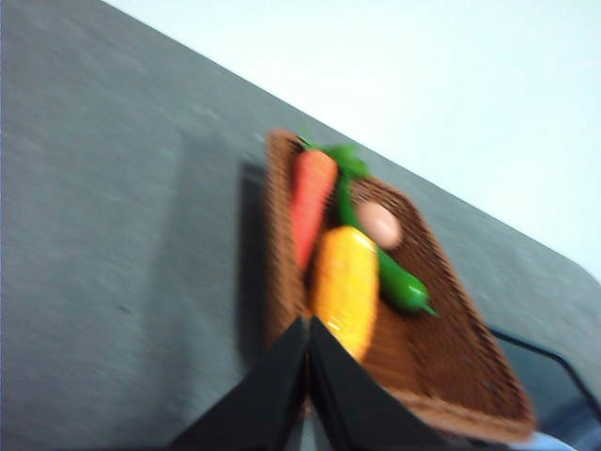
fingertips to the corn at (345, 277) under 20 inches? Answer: Yes
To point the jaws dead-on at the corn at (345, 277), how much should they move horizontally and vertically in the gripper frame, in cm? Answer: 2.5 centimetres right / 6.9 centimetres down
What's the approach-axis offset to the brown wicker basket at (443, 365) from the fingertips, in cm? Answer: About 17.5 centimetres
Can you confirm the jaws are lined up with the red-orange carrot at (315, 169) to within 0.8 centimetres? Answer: No
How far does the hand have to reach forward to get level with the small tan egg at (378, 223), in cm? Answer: About 30.8 centimetres
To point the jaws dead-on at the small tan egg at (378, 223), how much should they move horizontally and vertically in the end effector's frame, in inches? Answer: 2.9 inches right / 3.2 inches down
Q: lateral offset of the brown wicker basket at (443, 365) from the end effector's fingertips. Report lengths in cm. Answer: 10.7 centimetres right
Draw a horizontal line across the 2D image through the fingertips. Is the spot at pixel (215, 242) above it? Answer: Yes
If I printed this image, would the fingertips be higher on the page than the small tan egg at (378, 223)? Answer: No
